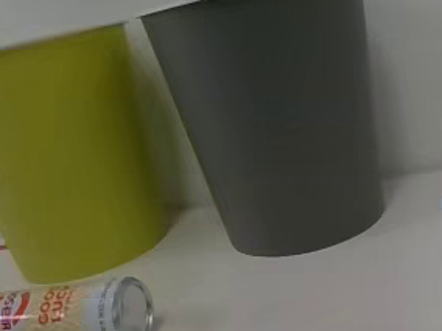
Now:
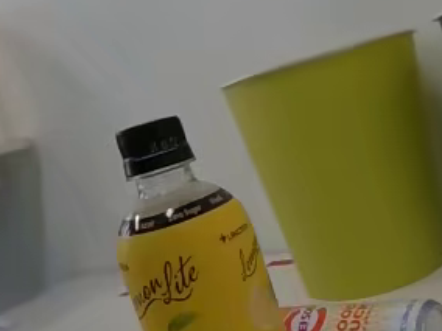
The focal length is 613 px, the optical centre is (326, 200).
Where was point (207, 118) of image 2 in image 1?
out of view
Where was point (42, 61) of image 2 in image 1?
out of view
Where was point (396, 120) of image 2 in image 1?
[105, 109]
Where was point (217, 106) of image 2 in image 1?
out of view
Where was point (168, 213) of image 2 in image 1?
out of view
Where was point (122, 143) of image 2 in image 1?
out of view
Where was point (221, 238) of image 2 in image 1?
out of view
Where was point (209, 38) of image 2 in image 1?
out of view
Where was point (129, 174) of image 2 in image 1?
out of view
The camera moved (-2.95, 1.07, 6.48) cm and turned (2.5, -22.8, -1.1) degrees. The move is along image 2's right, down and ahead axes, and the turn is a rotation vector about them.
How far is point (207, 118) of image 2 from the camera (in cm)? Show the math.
In image 1: out of view, so can't triangulate
Depth ≈ 83.7 cm
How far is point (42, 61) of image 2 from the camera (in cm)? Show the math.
In image 1: out of view, so can't triangulate
Depth ≈ 96.5 cm
